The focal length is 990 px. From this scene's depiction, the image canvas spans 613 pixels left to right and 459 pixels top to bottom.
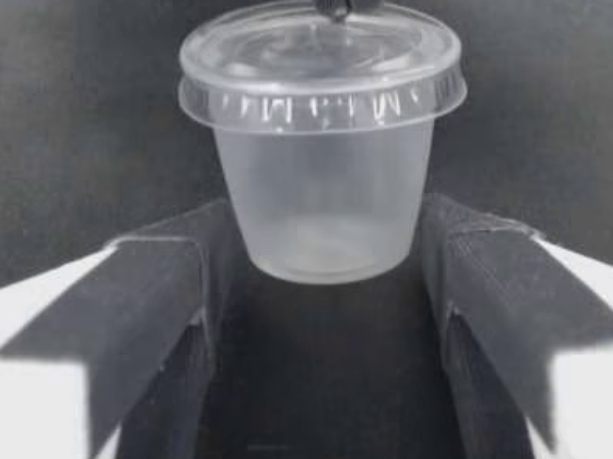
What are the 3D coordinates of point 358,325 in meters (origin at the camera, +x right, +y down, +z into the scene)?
(0.008, 0.015, 0.160)

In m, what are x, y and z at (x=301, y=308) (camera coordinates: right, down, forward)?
(-0.001, 0.013, 0.162)

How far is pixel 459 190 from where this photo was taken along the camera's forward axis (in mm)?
167

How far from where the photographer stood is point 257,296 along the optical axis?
0.163 meters

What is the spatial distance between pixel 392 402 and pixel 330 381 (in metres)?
0.010

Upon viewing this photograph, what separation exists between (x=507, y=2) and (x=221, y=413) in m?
0.089

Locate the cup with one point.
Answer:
(321, 157)

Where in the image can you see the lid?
[324, 58]

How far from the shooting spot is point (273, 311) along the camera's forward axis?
16.2 centimetres

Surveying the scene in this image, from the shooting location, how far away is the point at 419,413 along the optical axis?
15.4 cm

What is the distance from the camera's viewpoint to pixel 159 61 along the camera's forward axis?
0.179 metres

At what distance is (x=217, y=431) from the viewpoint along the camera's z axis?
15.6 cm

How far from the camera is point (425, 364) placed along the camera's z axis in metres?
0.157

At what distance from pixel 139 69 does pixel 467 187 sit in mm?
63

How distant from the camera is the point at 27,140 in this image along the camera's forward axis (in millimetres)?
176
